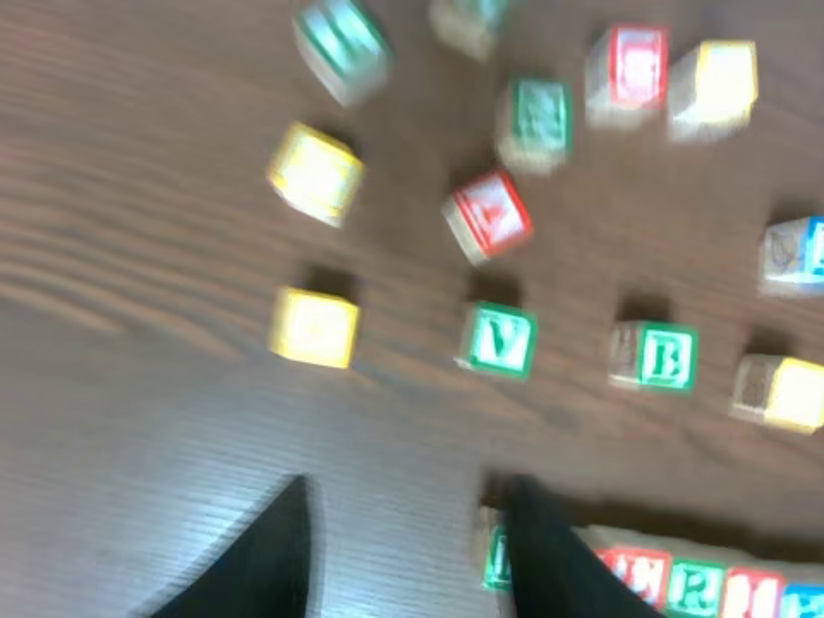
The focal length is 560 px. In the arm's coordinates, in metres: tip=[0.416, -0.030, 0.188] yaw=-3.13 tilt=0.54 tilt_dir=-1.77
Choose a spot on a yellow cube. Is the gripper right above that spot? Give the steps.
Yellow cube: pixel (316, 316)
Where the gripper would land: (352, 402)
Offset right in the picture ~ -0.018 m
Offset up in the picture ~ 0.042 m
Picture right, in the arm's axes = (cos(yaw), sin(yaw)) = (cos(-3.13), sin(-3.13)) = (-1.000, -0.012)
Picture up, in the arm's axes = (-sin(yaw), cos(yaw)) = (0.012, -1.000)
Move = offset right * picture right + offset up * picture up = -0.018 * (-1.000, -0.012) + 0.042 * (0.012, -1.000) = (0.019, -0.042) m
Target = tip + move = (0.416, -0.030) + (0.019, -0.042) = (0.435, -0.072) m
Distance to move = sqrt(0.019**2 + (-0.042)**2) = 0.046 m
Lined up (within 0.02 m)? 0.046 >= 0.02, so no
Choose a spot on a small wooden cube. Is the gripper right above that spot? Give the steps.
Small wooden cube: pixel (484, 206)
Where the gripper would land: (352, 402)
Offset right in the picture ~ 0.061 m
Offset up in the picture ~ 0.096 m
Picture right, in the arm's axes = (cos(yaw), sin(yaw)) = (cos(-3.13), sin(-3.13)) = (-1.000, -0.012)
Picture up, in the arm's axes = (-sin(yaw), cos(yaw)) = (0.012, -1.000)
Move = offset right * picture right + offset up * picture up = 0.061 * (-1.000, -0.012) + 0.096 * (0.012, -1.000) = (-0.060, -0.097) m
Target = tip + move = (0.416, -0.030) + (-0.060, -0.097) = (0.356, -0.127) m
Distance to move = sqrt((-0.060)**2 + (-0.097)**2) = 0.114 m
Lined up (within 0.02 m)? 0.114 >= 0.02, so no
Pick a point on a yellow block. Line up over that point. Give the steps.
Yellow block: pixel (800, 392)
Where the gripper would land: (352, 402)
Offset right in the picture ~ 0.226 m
Offset up in the picture ~ 0.006 m
Picture right, in the arm's axes = (cos(yaw), sin(yaw)) = (cos(-3.13), sin(-3.13)) = (-1.000, -0.012)
Picture up, in the arm's axes = (-sin(yaw), cos(yaw)) = (0.012, -1.000)
Move = offset right * picture right + offset up * picture up = 0.226 * (-1.000, -0.012) + 0.006 * (0.012, -1.000) = (-0.226, -0.009) m
Target = tip + move = (0.416, -0.030) + (-0.226, -0.009) = (0.190, -0.039) m
Distance to move = sqrt((-0.226)**2 + (-0.009)**2) = 0.226 m
Already lined up (within 0.02 m)? 0.226 >= 0.02, so no
